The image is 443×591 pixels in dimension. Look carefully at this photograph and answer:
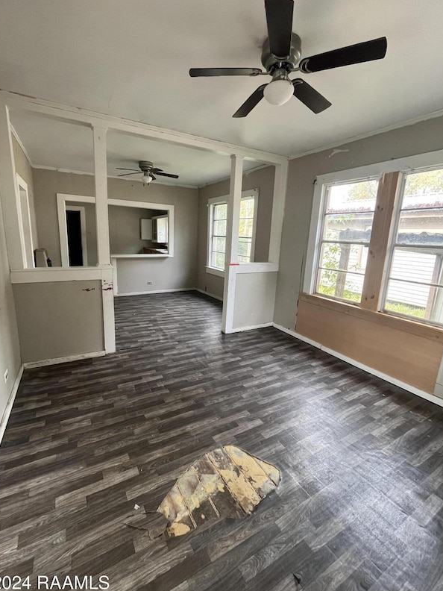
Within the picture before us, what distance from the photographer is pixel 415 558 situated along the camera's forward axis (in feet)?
4.33

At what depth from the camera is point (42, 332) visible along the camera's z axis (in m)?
2.82

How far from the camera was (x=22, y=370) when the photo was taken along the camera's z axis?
8.89 ft

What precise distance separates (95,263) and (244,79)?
5791 mm

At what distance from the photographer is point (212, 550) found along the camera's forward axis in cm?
129

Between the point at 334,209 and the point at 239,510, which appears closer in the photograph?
the point at 239,510

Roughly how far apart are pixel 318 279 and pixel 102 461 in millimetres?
3279

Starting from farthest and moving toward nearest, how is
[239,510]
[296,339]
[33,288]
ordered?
[296,339] → [33,288] → [239,510]

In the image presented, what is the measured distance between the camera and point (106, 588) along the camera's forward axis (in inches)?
44.1

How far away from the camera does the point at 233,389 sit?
262 centimetres

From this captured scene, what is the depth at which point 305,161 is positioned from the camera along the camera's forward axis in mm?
3742

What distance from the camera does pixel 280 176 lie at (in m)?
4.04

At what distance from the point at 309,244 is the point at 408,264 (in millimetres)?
1286

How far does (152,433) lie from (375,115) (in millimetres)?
3505

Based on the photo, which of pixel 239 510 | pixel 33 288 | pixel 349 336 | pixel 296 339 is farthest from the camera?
pixel 296 339

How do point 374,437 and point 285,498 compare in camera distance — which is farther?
point 374,437

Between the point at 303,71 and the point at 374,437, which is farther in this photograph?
the point at 374,437

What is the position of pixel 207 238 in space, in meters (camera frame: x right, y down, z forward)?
(-0.34, -1.38, 6.25)

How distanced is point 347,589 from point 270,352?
2383 millimetres

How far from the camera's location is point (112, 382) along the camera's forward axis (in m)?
2.63

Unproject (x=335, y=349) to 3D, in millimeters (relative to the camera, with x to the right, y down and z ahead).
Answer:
(1515, 721, 3513)

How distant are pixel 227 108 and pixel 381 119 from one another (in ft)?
5.08

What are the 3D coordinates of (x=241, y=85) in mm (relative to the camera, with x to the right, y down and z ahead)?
(154, -1667, 2050)
